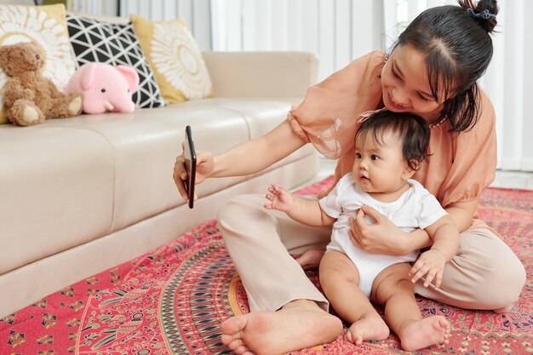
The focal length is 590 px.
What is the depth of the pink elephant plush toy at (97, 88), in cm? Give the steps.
Opposite edges: (65, 87), (137, 87)
Actual size ≈ 24.8 cm
Size in the image = 137 − 65 = 72 px
Depth = focal length × actual size ÷ size in the image = 590 × 24.8 ÷ 72 = 203.2 cm
